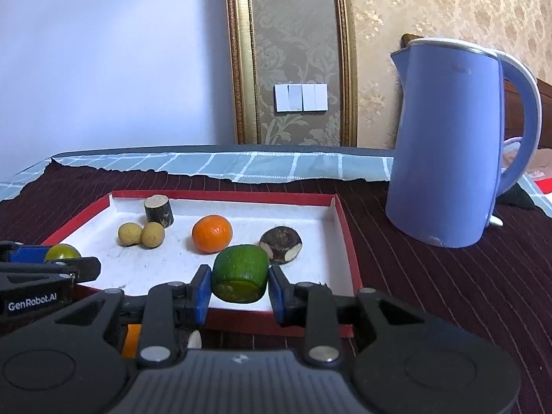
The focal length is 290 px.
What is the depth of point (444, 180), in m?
0.252
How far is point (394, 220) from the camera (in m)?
0.324
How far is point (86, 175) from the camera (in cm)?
59.3
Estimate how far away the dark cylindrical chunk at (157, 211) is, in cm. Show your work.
Actual size ≈ 3.2 cm
Edge pixels: (146, 214), (171, 209)
Size in pixels = √((171 − 146)² + (214 − 209)²) = 25 px
Distance from the camera = focal length × actual size ÷ size in pixels = 290 × 3.2 ÷ 25 = 37.1 cm
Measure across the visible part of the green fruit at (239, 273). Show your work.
Actual size ≈ 2.8 cm
Edge pixels: (236, 302), (243, 244)
Size in pixels = √((243 − 236)² + (302 − 244)²) = 58 px
